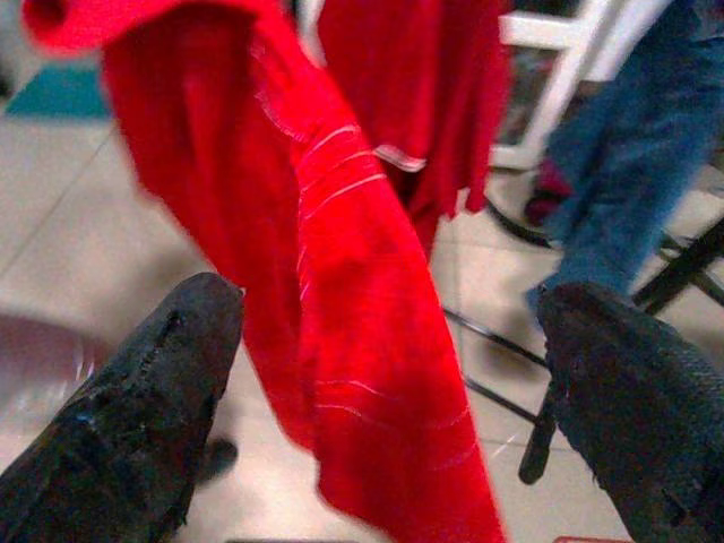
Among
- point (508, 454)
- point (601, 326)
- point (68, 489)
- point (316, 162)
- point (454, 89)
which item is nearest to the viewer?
point (68, 489)

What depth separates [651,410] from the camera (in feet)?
0.212

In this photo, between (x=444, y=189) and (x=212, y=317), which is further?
(x=444, y=189)

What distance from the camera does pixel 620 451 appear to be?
7.1cm

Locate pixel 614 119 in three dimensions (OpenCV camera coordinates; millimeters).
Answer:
(329, -187, 556)

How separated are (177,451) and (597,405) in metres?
0.070

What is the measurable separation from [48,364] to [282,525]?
51.6cm

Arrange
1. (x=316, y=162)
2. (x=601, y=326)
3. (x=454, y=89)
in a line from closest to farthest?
(x=601, y=326), (x=316, y=162), (x=454, y=89)

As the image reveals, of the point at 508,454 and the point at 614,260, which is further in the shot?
the point at 508,454

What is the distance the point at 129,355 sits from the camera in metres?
0.066

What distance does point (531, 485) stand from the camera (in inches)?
31.37

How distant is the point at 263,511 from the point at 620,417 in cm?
81.8

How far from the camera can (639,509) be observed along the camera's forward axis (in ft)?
0.214

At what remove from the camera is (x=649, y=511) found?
63 millimetres

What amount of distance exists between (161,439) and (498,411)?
0.910 metres

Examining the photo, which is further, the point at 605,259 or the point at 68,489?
the point at 605,259

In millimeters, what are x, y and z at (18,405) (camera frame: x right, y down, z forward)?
(-285, 117, 381)

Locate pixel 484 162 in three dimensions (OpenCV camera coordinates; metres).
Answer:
(0.161, -0.131, 0.553)

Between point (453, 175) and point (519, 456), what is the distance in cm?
56.1

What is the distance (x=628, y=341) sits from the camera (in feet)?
0.237

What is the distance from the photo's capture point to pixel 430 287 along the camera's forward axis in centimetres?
13.4

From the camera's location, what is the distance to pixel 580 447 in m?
0.081

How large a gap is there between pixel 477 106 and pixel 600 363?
18.96 inches
